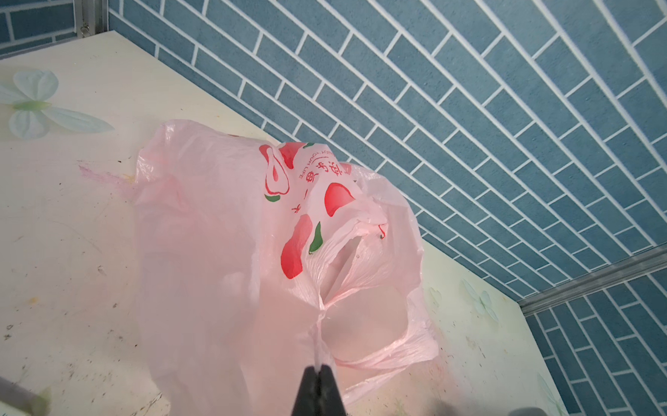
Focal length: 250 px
Between the surface at (42, 310) and the surface at (438, 283), the more distant from the lens is the surface at (438, 283).
The camera is separated from the surface at (321, 139) by 532mm.
The distance separating the surface at (436, 215) and the surface at (81, 26) is roughly 752mm.
The surface at (604, 239) has a depth from the camera of 629mm.
The distance between the lens and the surface at (104, 82) is 346mm.
A straight line from the surface at (104, 82) to the surface at (42, 310) would be 306mm long.
Measured from the camera, the closer of the surface at (436, 215) and the surface at (81, 26) is the surface at (81, 26).
